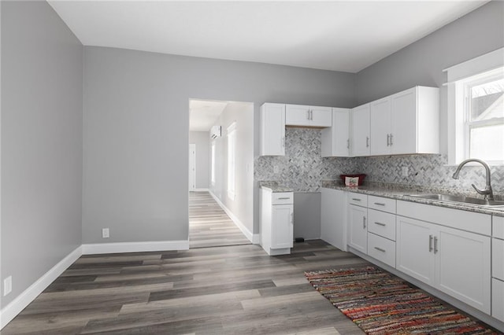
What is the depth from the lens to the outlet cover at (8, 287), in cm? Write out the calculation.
Edge pixels: (7, 276), (7, 295)
Physical size parallel to the image plane ≈ 13.9 cm
Size in the image = 295 - 276 = 19 px
Focal length ≈ 270 px
Distance = focal length · physical size / size in the image = 270 · 13.9 / 19 = 197.5 cm
